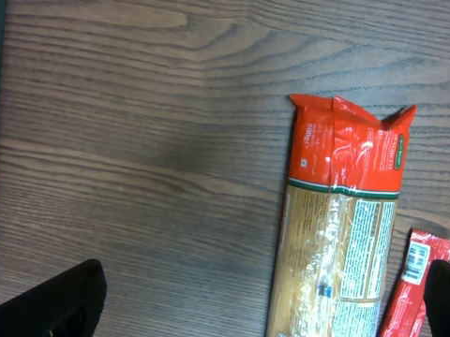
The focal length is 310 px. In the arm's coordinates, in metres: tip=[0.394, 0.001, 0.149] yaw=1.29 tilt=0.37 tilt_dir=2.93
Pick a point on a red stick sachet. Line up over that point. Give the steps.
Red stick sachet: pixel (431, 248)
Spot straight below the gripper: (264, 193)
Error right in the image ≈ 0.135 m
Error up in the image ≈ -0.041 m
Image right, in the arm's axes = (cos(yaw), sin(yaw)) = (cos(1.29), sin(1.29)) = (0.277, 0.961)
Image up, in the arm's axes = (-sin(yaw), cos(yaw)) = (-0.961, 0.277)
Move = error right × image right + error up × image up = 0.135 × (0.277, 0.961) + (-0.041) × (-0.961, 0.277) = (0.077, 0.118) m
Goal = tip + move = (0.394, 0.001) + (0.077, 0.118) = (0.471, 0.119) m
Length of the move = √(0.077² + 0.118²) = 0.141 m
Already lined up (within 0.02 m)? 0.141 ≥ 0.02, so no
